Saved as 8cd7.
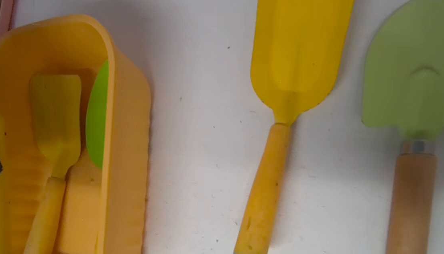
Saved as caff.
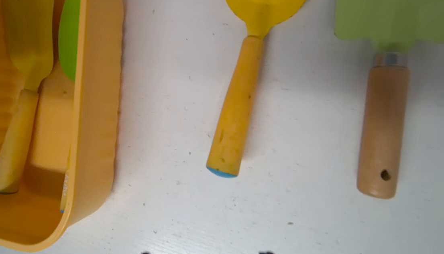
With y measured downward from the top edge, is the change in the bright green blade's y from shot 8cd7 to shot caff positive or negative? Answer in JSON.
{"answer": "negative"}
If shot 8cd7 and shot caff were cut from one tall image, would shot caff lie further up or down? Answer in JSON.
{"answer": "down"}
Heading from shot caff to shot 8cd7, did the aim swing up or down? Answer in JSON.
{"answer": "up"}
